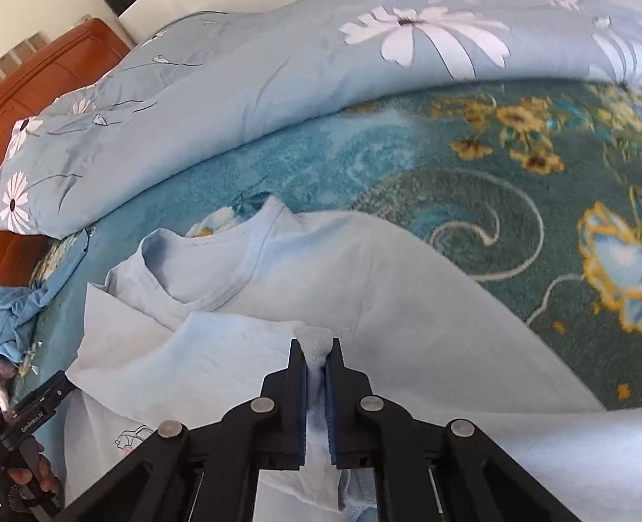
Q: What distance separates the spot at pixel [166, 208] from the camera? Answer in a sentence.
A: Its depth is about 0.339m.
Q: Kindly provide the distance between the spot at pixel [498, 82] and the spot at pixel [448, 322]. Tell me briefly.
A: Best guess: 0.264m.
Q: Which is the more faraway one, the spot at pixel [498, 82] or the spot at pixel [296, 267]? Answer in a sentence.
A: The more distant is the spot at pixel [498, 82].
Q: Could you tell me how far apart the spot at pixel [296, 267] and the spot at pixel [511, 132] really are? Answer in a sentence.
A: That's roughly 0.204m.
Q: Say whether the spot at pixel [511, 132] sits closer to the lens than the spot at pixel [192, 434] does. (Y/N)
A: N.
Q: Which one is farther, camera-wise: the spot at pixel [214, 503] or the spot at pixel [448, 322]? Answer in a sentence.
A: The spot at pixel [448, 322] is the more distant one.
